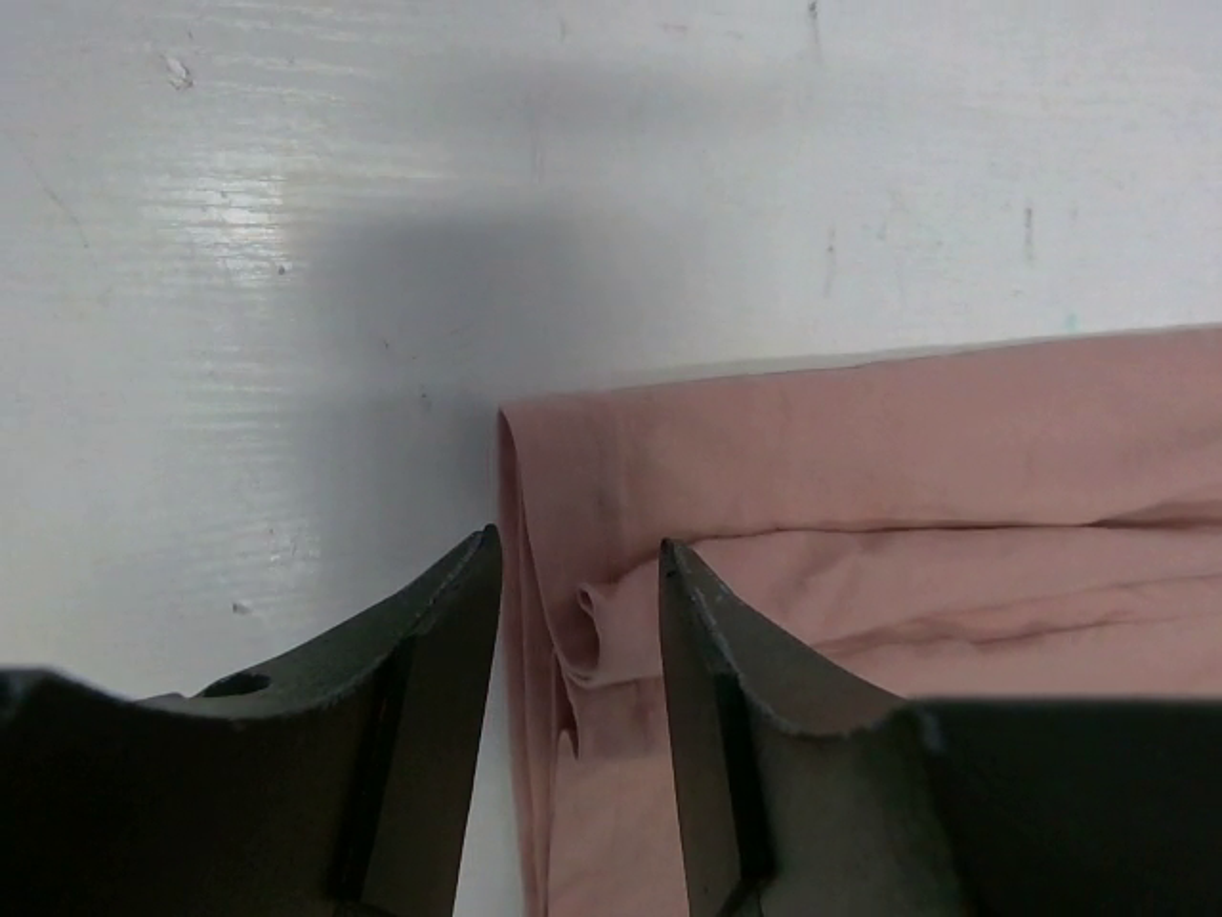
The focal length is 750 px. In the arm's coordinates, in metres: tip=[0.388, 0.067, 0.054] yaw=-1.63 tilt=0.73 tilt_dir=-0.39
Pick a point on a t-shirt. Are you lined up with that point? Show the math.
T-shirt: at (917, 438)
Going straight down, the gripper lands at: (545, 508)
Gap right in the image: about 0.111 m
Gap up in the image: about 0.012 m
Image right, in the arm's axes = (cos(yaw), sin(yaw)) = (cos(-1.63), sin(-1.63)) = (-0.059, -0.998)
Image up, in the arm's axes = (-sin(yaw), cos(yaw)) = (0.998, -0.059)
Move = gap right * image right + gap up * image up = 0.111 * (-0.059, -0.998) + 0.012 * (0.998, -0.059) = (0.005, -0.111) m
New position = tip + move = (0.388, 0.067) + (0.005, -0.111) = (0.393, -0.044) m
Length of the move = sqrt(0.005^2 + (-0.111)^2) = 0.111 m
Lined up (within 0.02 m)? 0.111 >= 0.02, so no
